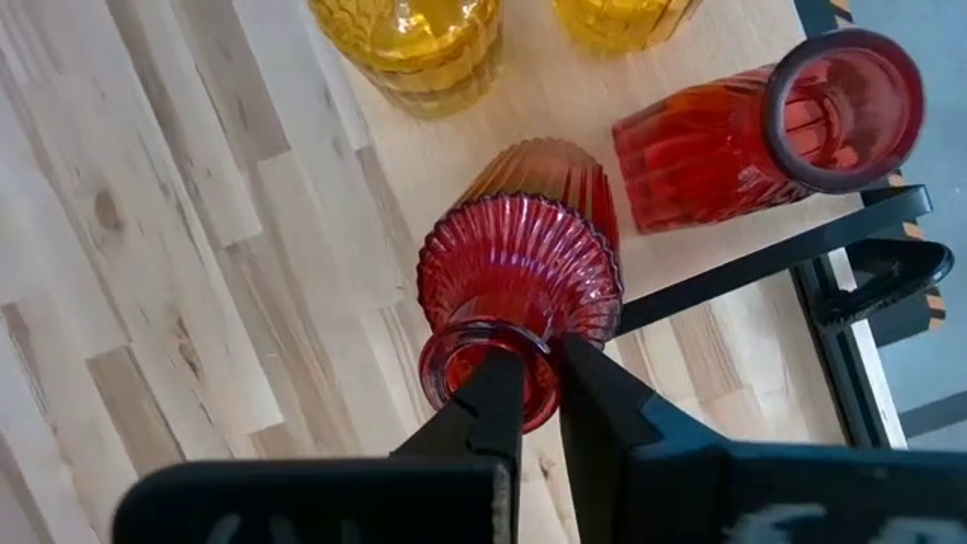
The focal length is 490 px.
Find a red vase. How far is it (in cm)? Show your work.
Position in the image: (801, 127)
Edge pixels: (754, 70), (793, 202)
Span in the image = √((793 - 754)² + (202 - 70)²) = 138 px
Physical span ≈ 4.1 cm
Depth = focal length × physical span / span in the image = 490 × 4.1 / 138 = 14.6 cm
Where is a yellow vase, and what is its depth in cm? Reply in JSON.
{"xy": [420, 44], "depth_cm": 14.6}
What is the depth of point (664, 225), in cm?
19.3
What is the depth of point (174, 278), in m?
0.379
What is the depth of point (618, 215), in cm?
22.3
